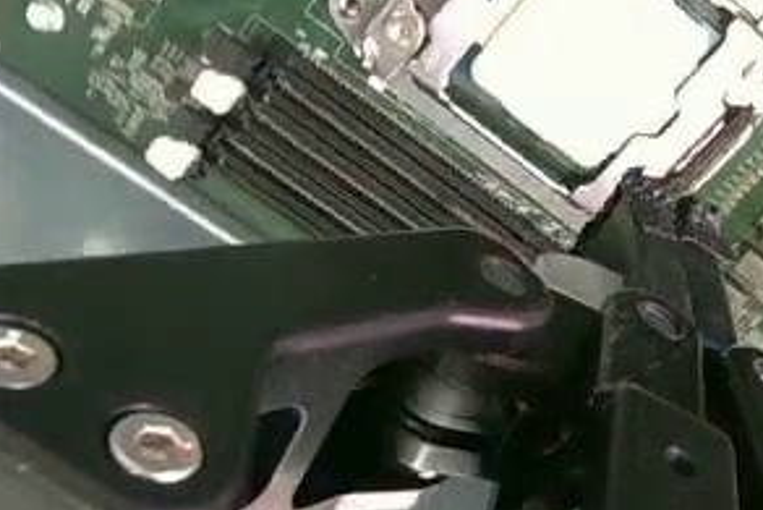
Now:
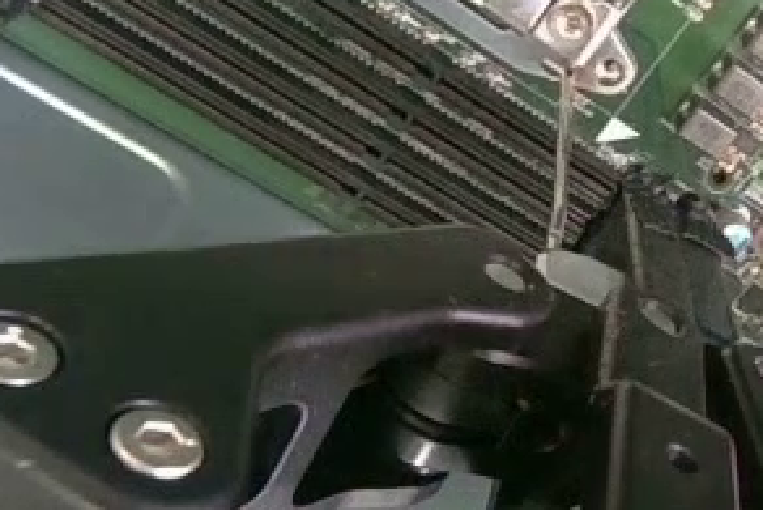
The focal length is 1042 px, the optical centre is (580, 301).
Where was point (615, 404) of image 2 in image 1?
on the gripper
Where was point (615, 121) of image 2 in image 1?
hidden
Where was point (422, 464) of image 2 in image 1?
on the gripper
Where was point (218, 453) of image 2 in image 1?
on the gripper
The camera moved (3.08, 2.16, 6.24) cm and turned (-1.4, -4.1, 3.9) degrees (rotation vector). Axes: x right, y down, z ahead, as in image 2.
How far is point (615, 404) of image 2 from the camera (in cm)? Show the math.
In image 1: it moves with the camera, so can't triangulate
Estimated depth ≈ 9.7 cm
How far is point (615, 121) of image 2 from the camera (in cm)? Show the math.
In image 1: hidden, so can't triangulate
Estimated depth ≈ 20.8 cm
